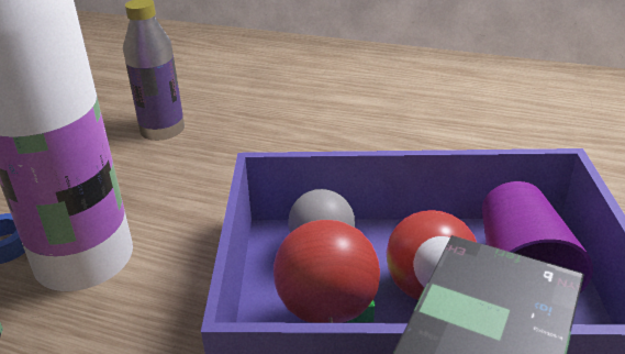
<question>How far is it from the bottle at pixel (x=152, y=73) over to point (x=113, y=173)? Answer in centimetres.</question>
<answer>18.5 centimetres</answer>
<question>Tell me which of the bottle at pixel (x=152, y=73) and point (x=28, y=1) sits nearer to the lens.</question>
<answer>point (x=28, y=1)</answer>
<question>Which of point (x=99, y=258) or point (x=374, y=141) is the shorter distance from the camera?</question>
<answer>point (x=99, y=258)</answer>
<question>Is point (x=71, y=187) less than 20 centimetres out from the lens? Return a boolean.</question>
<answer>false</answer>
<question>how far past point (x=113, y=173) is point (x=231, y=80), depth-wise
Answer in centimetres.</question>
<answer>31.5 centimetres</answer>
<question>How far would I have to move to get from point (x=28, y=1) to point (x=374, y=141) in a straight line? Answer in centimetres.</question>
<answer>40.4 centimetres</answer>
